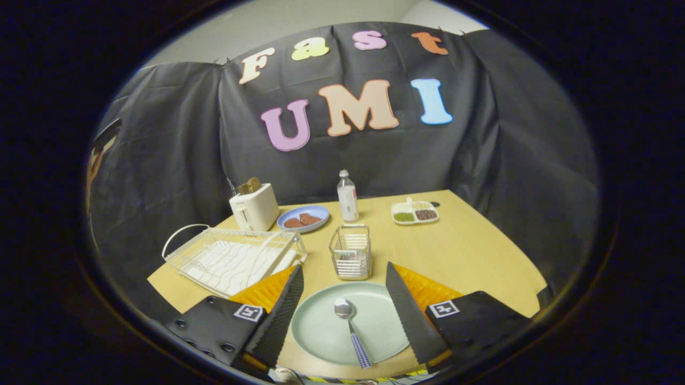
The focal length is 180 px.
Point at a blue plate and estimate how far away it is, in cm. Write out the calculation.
Location: (317, 212)
Opposite edges: (278, 226), (329, 213)
Apparent size = √((329 - 278)² + (226 - 213)²) = 53 px
True size ≈ 20.9 cm
Depth = focal length · true size / apparent size = 180 · 20.9 / 53 = 71.0 cm
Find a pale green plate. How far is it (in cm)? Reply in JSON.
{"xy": [319, 329], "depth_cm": 22.4}
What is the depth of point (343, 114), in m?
0.79
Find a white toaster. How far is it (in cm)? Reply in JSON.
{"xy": [253, 206], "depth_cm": 57.7}
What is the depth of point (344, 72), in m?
0.69
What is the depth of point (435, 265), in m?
0.35
